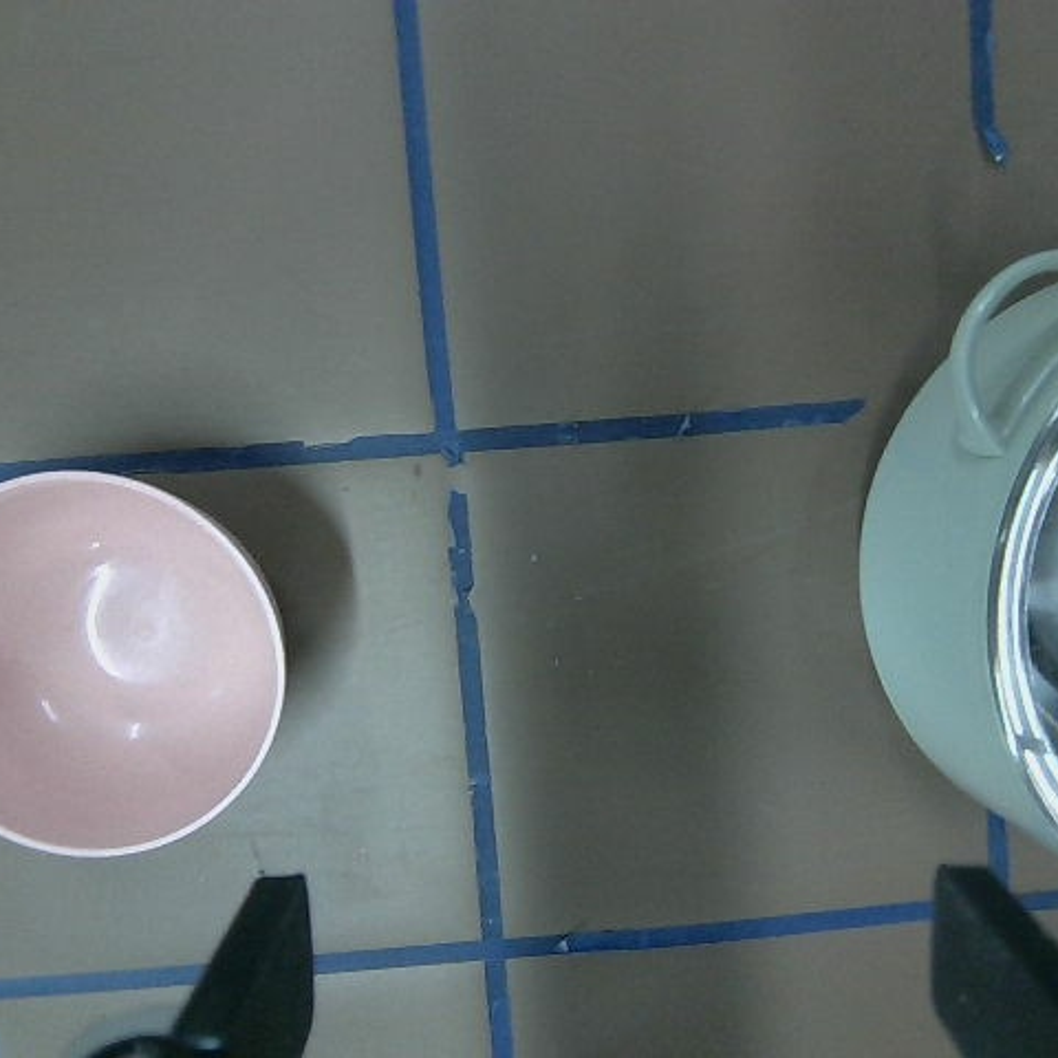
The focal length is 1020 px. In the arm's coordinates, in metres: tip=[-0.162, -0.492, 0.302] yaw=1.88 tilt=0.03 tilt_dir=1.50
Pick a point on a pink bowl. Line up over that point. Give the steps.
Pink bowl: at (84, 644)
Where the gripper would land: (542, 580)
Gap right in the picture ≈ -0.201 m
Gap up in the picture ≈ -0.024 m
Picture right, in the arm's axes = (cos(yaw), sin(yaw)) = (cos(1.88), sin(1.88)) = (-0.304, 0.953)
Picture up, in the arm's axes = (-sin(yaw), cos(yaw)) = (-0.953, -0.304)
Move = gap right · picture right + gap up · picture up = -0.201 · (-0.304, 0.953) + (-0.024) · (-0.953, -0.304) = (0.084, -0.184) m
Goal = tip + move = (-0.162, -0.492) + (0.084, -0.184) = (-0.078, -0.676) m
Distance to move = √(0.084² + (-0.184)²) = 0.202 m
Already lined up (within 0.02 m)? 0.202 ≥ 0.02, so no
